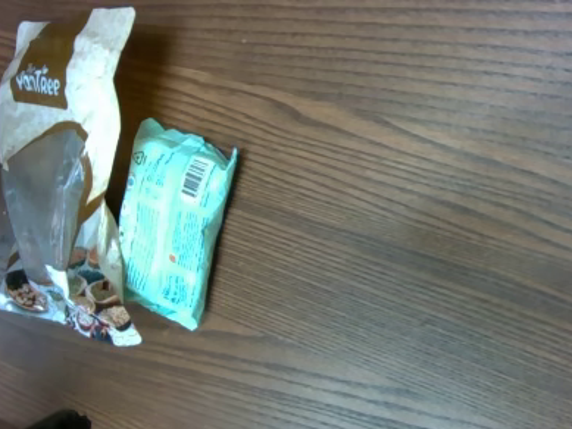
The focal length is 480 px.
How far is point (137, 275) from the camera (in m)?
0.34
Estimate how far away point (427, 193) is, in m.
0.29
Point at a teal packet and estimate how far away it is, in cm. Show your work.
Position in the image: (180, 169)
Opposite edges: (150, 308), (188, 135)
Apparent size = √((188 - 150)² + (308 - 135)²) = 177 px
Real size ≈ 12.4 cm
Distance = focal length × real size / apparent size = 480 × 12.4 / 177 = 33.6 cm
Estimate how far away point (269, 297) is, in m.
0.33
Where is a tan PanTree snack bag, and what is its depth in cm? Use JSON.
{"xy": [56, 109], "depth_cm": 30.0}
